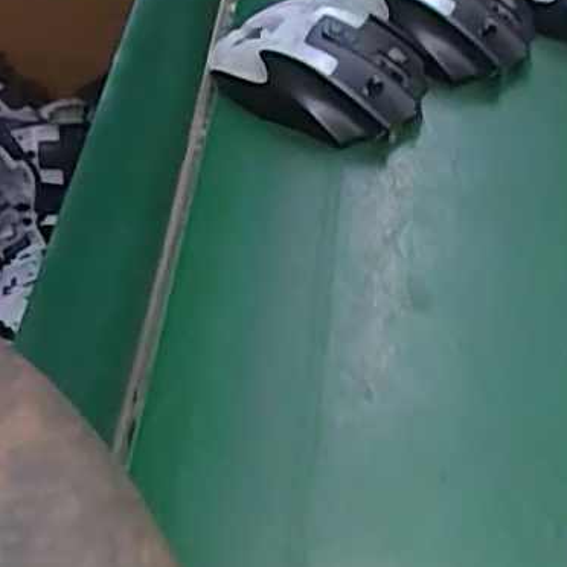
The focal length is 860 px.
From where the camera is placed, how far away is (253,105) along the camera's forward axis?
0.440 m

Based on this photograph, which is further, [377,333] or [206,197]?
[206,197]

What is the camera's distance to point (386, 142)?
435mm

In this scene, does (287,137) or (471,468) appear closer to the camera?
(471,468)

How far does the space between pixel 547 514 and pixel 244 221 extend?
0.188 meters

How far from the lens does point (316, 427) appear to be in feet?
1.107

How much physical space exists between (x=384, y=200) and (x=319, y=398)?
0.371 ft

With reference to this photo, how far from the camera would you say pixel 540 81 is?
0.463m

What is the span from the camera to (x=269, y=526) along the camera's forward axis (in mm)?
316

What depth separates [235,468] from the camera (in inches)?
13.03

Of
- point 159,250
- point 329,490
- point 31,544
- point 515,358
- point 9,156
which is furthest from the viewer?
point 9,156

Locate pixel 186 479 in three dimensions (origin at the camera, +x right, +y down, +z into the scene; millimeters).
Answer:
(-37, 74, 329)

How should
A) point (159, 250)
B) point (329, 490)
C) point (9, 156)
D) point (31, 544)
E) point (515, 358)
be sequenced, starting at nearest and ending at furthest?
point (31, 544)
point (329, 490)
point (515, 358)
point (159, 250)
point (9, 156)

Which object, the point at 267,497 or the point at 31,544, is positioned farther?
the point at 267,497

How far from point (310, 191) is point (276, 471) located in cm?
14.7

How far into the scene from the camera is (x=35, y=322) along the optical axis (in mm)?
358

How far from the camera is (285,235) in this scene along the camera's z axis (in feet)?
1.308

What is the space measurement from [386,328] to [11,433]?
170 mm

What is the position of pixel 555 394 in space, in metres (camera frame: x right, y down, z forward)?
(0.113, 0.046, 0.350)

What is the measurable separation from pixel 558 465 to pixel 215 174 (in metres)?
0.214

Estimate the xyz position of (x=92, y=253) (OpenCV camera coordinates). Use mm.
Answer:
(-84, -13, 384)

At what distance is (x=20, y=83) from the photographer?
0.787m

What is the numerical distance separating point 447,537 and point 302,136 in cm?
21.4
